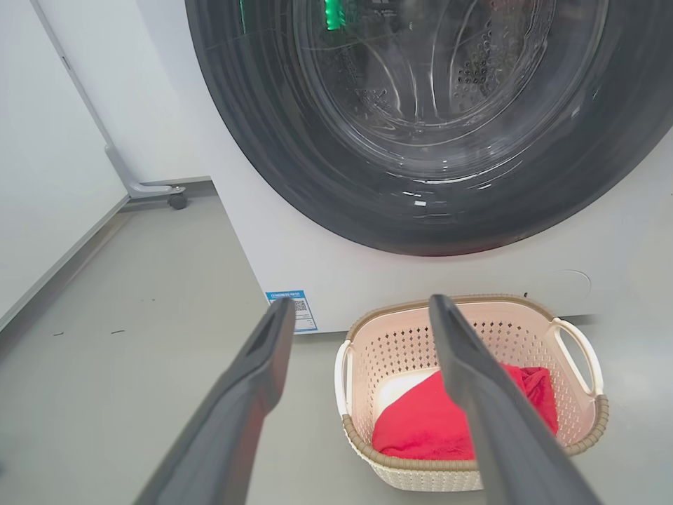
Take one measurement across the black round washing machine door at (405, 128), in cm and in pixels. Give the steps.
Physical size ≈ 42.6 cm
Edges: (228, 128), (669, 128)
Size in pixels = 669 − 228 = 441 px
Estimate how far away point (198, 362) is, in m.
0.608
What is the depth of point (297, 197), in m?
0.390
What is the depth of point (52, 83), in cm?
79.5
